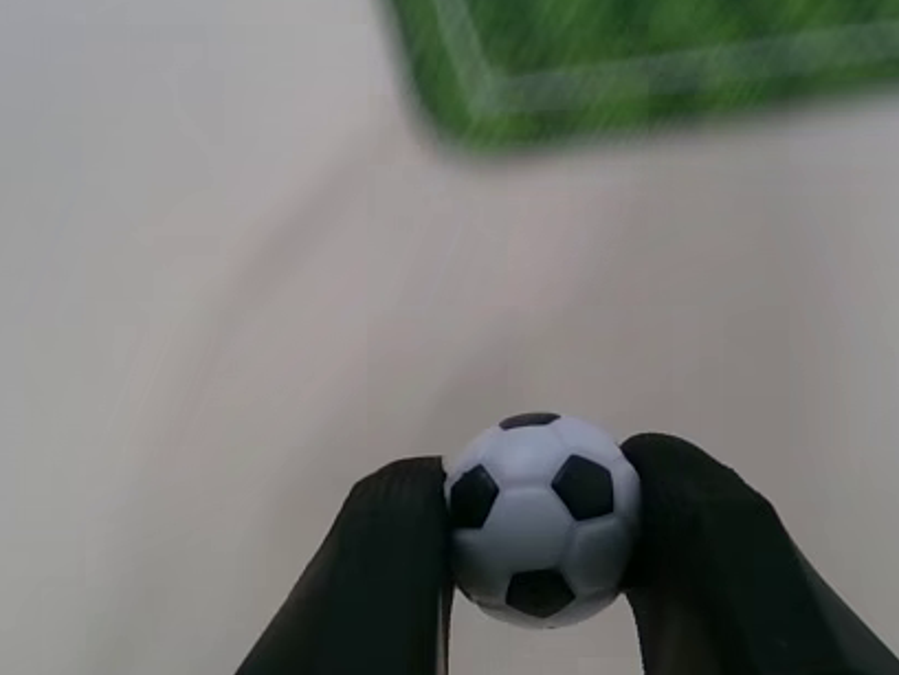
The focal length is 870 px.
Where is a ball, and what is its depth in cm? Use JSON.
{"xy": [546, 515], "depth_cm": 8.5}
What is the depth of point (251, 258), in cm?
15.2
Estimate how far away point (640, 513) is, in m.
0.089
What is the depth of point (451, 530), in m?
0.088
